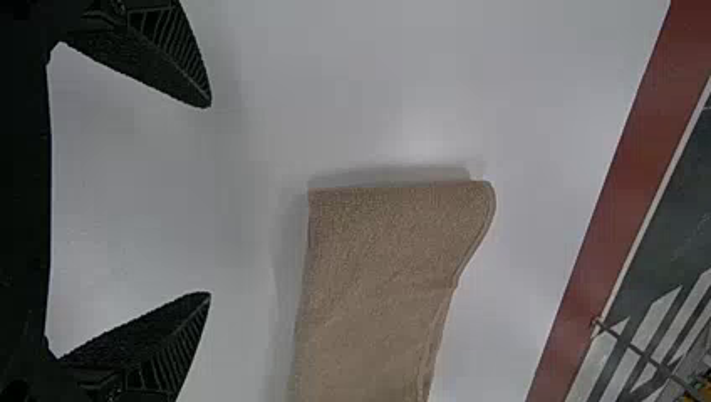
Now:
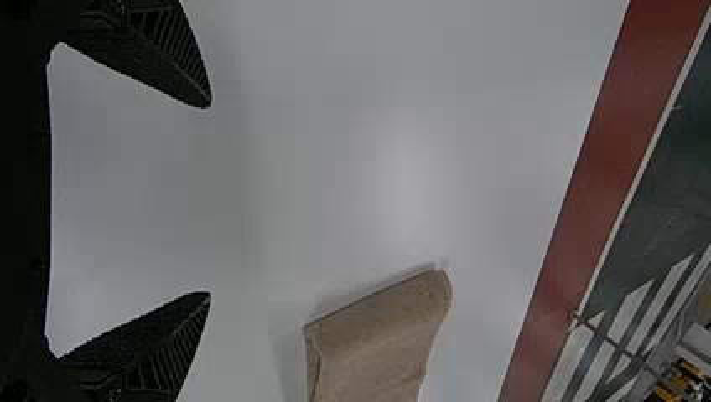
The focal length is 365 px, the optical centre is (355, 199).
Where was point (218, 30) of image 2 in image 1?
[253, 33]
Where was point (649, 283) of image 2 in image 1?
[676, 291]
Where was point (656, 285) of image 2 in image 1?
[683, 293]
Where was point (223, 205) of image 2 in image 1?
[254, 210]
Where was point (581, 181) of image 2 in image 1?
[604, 184]
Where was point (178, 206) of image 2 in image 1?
[210, 211]
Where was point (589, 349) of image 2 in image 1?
[612, 357]
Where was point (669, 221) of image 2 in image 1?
[699, 226]
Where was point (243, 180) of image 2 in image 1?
[275, 184]
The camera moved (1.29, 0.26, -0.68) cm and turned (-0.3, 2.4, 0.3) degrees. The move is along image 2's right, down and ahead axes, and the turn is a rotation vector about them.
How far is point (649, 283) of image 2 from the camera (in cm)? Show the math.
Same point in image 1: (676, 291)
Lens distortion: small
Without the rotation = (676, 291) rotated by (0.3, -2.4, -0.3) degrees = (650, 284)
Shift in x = 650 - 649 = 1 px, too small to triangulate
Estimated depth ~ 397.8 cm
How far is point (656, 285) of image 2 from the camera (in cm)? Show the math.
Same point in image 1: (683, 293)
Lens distortion: small
Without the rotation = (683, 293) rotated by (0.3, -2.4, -0.3) degrees = (656, 286)
Shift in y = 286 - 285 = 1 px, too small to triangulate
Estimated depth ~ 414.2 cm
